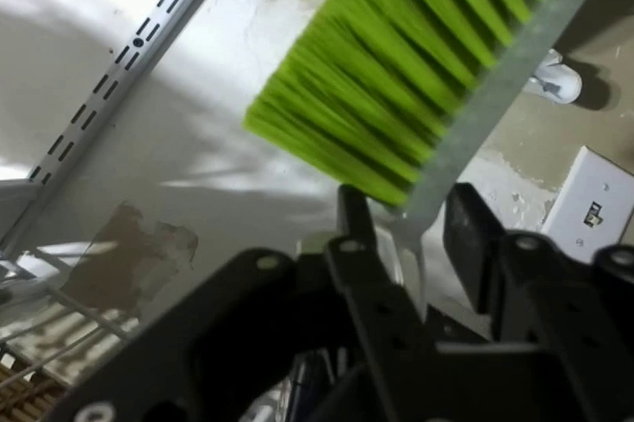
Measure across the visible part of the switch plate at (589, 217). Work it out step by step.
Physical size ≈ 6.9 cm
Edge pixels: (559, 193), (626, 225)
Size in the image = √((626 - 559)² + (225 - 193)²) = 74 px
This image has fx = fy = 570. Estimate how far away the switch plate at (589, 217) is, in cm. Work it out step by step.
Depth = focal length × physical size / size in the image = 570 × 6.9 / 74 = 53.1 cm
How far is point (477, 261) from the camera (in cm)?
14.1
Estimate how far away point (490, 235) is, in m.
0.135
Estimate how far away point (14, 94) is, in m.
0.508
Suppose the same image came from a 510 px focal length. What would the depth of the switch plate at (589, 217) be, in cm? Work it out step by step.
Depth = focal length × physical size / size in the image = 510 × 6.9 / 74 = 47.6 cm
